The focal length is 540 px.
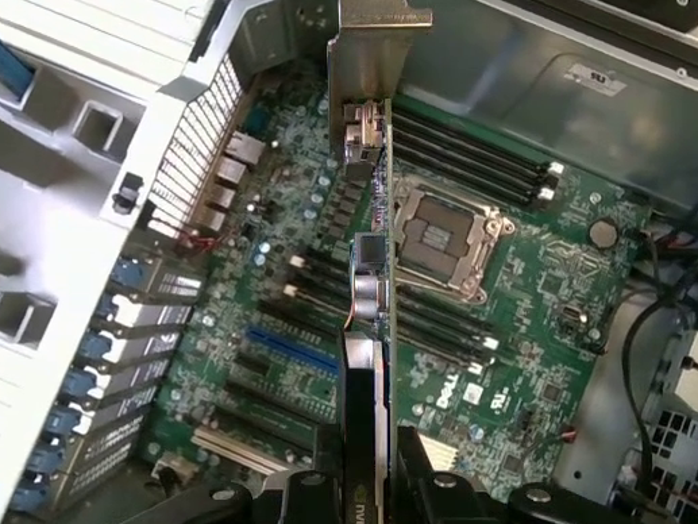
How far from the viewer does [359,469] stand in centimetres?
14.3

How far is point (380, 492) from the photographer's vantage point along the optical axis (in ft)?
0.470

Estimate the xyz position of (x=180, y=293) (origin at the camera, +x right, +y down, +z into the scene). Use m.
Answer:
(-0.107, 0.020, 0.333)

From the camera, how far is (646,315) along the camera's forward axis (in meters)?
0.353

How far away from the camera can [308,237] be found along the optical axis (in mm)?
391

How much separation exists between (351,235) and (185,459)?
7.93 inches

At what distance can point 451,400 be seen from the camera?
0.385m

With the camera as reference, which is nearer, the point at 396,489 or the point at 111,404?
the point at 396,489

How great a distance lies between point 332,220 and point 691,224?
0.883ft

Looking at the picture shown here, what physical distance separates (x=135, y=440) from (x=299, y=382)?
0.123 metres

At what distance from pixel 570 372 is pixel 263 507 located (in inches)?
13.14

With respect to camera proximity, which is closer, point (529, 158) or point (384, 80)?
point (384, 80)

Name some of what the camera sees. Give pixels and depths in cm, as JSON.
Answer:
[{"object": "CPU socket", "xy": [444, 239], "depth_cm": 39.4}, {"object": "gpu", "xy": [373, 300], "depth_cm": 15.9}]

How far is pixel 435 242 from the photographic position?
1.289 ft

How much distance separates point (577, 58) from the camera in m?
0.284

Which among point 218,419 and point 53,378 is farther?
point 218,419

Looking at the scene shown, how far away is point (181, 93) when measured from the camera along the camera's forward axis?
250mm

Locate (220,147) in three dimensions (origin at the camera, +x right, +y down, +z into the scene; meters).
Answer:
(-0.087, -0.077, 0.359)
